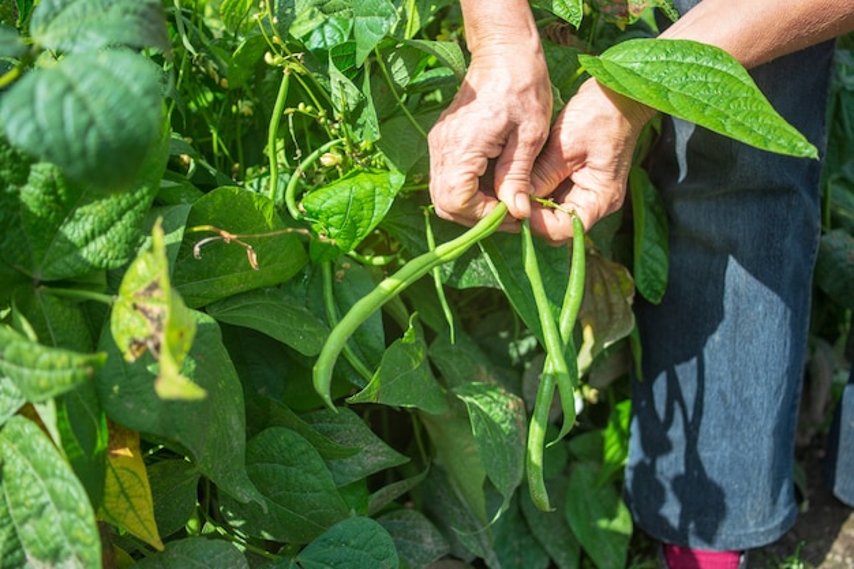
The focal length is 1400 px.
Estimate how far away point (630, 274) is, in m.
1.004
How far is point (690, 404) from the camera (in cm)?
101.3
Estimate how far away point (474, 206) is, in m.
0.801
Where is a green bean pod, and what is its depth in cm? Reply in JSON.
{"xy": [394, 291], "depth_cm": 75.8}
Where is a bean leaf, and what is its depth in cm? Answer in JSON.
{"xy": [699, 90], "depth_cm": 76.7}
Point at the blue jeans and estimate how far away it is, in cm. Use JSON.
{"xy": [727, 326], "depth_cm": 98.6}
